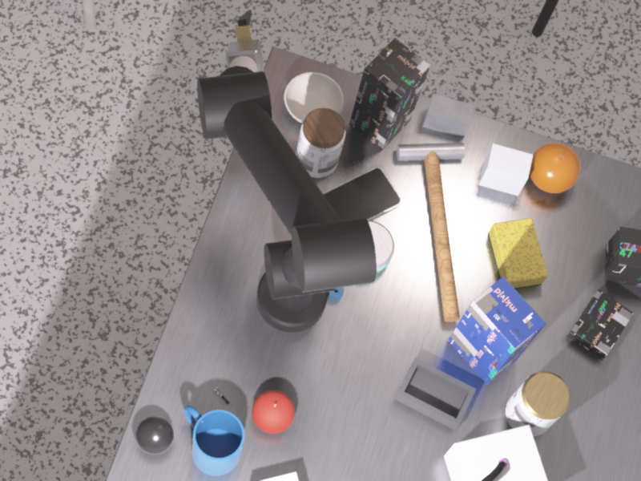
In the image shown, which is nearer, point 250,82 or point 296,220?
point 296,220

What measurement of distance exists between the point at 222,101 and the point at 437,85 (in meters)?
1.580

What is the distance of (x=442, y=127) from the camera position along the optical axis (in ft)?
7.287

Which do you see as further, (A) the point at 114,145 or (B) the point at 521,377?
(A) the point at 114,145

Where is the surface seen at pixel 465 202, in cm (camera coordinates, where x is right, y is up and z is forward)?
(24.0, 6.3, 219.0)

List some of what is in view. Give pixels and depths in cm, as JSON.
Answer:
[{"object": "block", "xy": [505, 169], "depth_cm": 214.5}, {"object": "jar", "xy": [320, 142], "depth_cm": 206.8}]

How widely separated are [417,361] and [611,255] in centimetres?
37.3

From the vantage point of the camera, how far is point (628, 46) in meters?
3.398

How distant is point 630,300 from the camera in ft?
7.068

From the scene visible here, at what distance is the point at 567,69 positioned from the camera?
3352mm

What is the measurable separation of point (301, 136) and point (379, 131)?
148 millimetres

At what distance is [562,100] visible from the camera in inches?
130.55

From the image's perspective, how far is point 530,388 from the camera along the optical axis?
1.962 meters

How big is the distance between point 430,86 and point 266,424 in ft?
4.988

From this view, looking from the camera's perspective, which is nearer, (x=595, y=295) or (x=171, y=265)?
(x=595, y=295)

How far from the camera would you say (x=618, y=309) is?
2.114m

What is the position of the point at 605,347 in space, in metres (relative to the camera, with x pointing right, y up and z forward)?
(0.447, -0.168, 2.087)

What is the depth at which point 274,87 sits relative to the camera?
2.233 m
